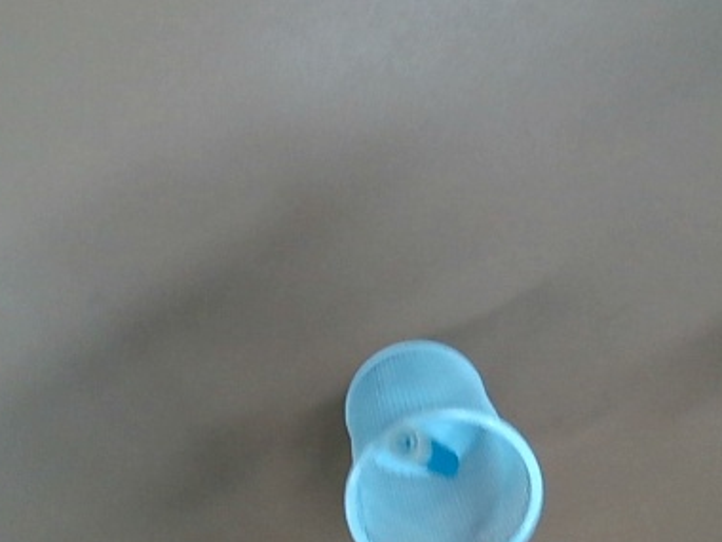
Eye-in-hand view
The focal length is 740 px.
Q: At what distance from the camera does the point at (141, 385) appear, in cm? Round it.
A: 41 cm
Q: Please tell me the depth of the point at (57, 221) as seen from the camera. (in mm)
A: 389 mm
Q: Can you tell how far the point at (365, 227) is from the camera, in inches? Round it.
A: 16 in
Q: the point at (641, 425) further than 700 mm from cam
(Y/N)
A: N
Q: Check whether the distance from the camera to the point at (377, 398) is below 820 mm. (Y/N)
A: Y
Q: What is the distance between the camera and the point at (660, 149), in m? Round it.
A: 0.39 m
